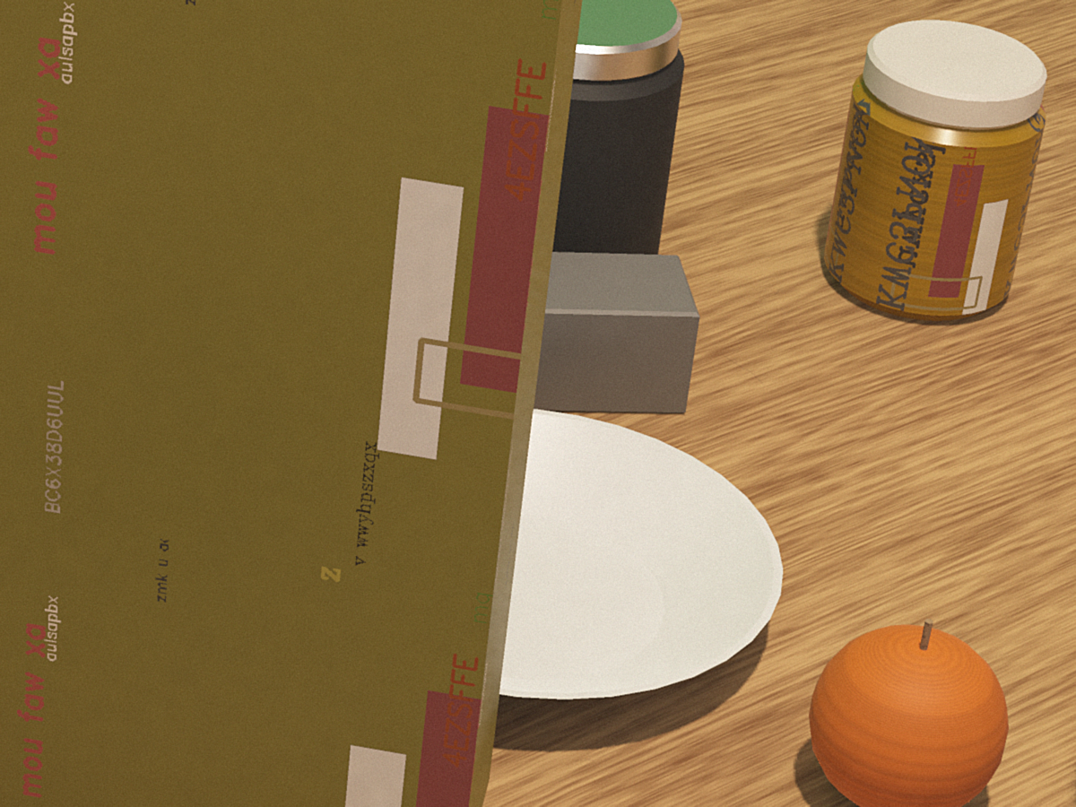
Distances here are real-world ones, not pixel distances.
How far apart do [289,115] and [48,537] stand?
0.505 feet

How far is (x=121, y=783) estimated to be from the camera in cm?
91.2

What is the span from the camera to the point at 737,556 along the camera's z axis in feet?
3.458

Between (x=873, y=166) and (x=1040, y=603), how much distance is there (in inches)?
8.50

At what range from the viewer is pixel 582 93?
3.848 ft

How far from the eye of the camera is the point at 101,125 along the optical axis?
31.61 inches

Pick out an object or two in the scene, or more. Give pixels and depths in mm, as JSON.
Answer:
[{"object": "jar", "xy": [936, 169], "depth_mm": 1203}]

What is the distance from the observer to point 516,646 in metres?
1.021

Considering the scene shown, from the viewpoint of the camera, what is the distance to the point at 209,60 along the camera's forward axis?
0.789 meters

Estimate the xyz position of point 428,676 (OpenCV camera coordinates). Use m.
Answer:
(-0.031, 0.077, 0.877)

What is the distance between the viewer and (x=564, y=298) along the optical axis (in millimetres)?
1141

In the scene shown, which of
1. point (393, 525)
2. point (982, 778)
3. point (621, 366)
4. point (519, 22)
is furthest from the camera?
point (621, 366)

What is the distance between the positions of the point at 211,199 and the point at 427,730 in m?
0.173

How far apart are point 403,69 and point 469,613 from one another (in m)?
0.164

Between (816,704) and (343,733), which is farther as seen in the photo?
(816,704)

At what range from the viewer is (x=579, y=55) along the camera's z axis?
116.6cm

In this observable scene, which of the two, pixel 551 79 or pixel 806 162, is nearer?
pixel 551 79

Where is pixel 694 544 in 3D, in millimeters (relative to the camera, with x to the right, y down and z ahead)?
(54, 48, 1068)
